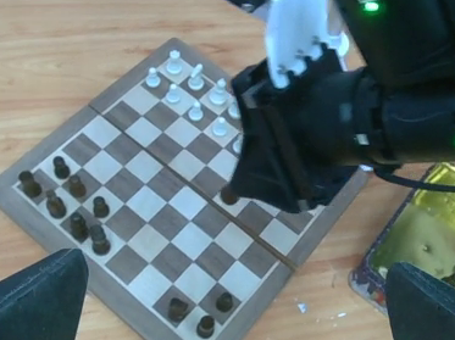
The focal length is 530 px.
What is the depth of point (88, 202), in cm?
52.9
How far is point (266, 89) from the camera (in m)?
0.305
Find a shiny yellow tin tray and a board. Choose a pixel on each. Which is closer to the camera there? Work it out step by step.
Shiny yellow tin tray: pixel (444, 223), depth ≈ 59.8 cm
Board: pixel (199, 251), depth ≈ 52.0 cm
Depths: 52.0 < 59.8
Closer to the camera: board
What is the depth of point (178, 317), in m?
0.477
